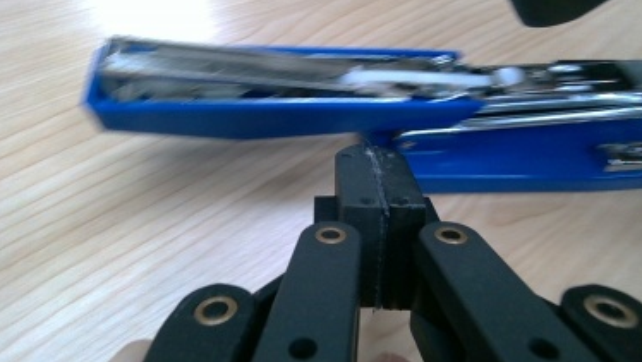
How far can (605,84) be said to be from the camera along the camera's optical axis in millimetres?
128

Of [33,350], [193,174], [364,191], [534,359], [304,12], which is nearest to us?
[534,359]

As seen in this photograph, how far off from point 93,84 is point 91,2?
0.333ft

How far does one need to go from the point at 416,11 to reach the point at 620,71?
0.097 m

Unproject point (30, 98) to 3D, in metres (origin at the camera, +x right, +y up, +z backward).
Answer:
(-0.108, 0.031, -0.139)

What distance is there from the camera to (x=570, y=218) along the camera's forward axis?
13.4 cm

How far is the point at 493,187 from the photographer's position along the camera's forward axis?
0.133 m

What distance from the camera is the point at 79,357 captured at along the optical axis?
0.099m

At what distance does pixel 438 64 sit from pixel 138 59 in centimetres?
9.1

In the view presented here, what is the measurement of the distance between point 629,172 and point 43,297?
198mm

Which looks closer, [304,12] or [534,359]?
[534,359]

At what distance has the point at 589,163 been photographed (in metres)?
0.134

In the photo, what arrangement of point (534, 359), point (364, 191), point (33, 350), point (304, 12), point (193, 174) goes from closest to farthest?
1. point (534, 359)
2. point (364, 191)
3. point (33, 350)
4. point (193, 174)
5. point (304, 12)

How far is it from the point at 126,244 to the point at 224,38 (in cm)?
9.9

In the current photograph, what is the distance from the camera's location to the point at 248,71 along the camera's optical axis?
0.346ft

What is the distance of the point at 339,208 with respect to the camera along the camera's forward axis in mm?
69

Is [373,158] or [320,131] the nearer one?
[373,158]

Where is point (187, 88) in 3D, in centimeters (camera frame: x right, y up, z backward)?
(-3.7, 2.6, -10.3)

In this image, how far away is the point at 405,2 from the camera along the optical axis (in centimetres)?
19.4

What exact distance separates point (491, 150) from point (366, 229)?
0.297 ft

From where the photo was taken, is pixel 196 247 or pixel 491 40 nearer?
pixel 196 247

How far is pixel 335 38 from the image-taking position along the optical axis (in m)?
0.173

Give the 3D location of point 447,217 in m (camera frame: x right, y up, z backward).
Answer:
(0.044, -0.013, -0.130)
